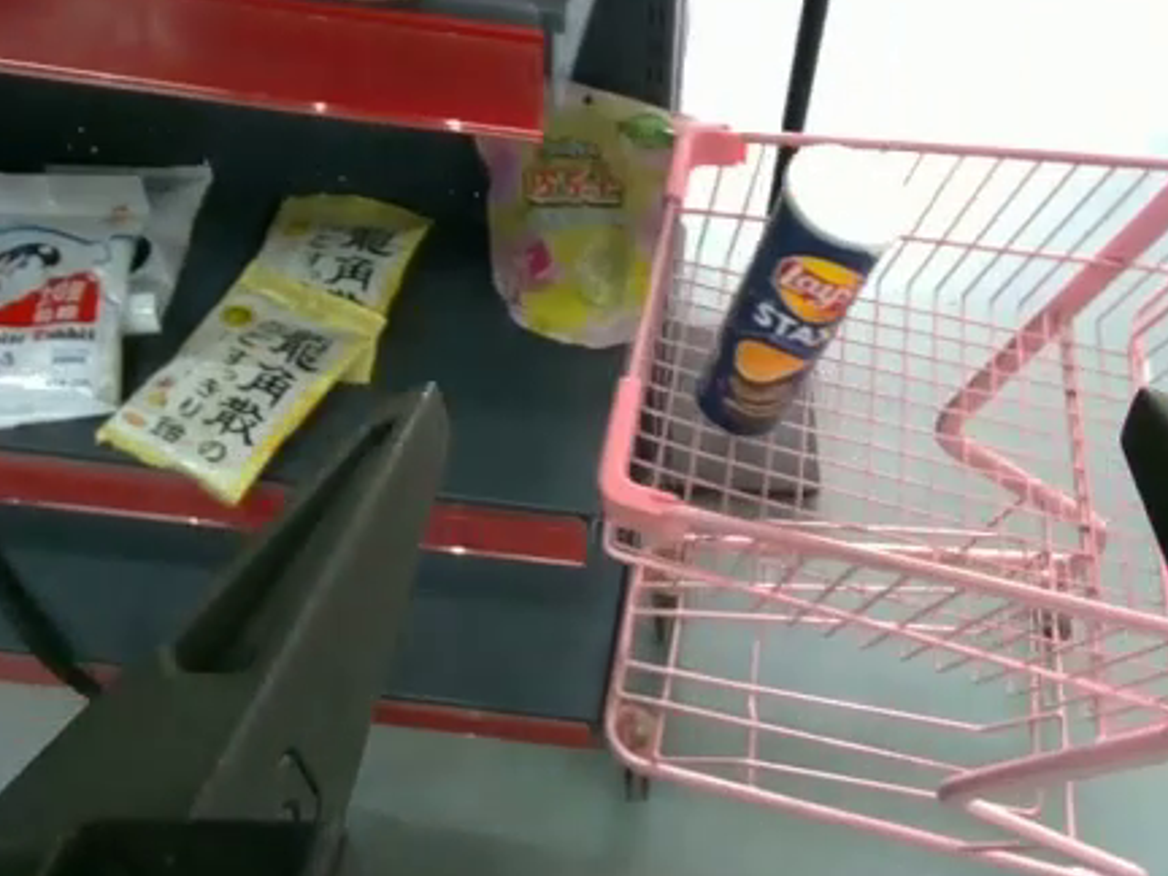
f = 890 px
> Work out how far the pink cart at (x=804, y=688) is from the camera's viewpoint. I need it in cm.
About 113.9cm.
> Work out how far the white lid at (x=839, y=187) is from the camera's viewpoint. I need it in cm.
About 46.5cm.
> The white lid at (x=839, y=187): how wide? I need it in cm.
About 6.4cm.
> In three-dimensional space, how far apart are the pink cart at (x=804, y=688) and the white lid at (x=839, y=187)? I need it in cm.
About 80.9cm.
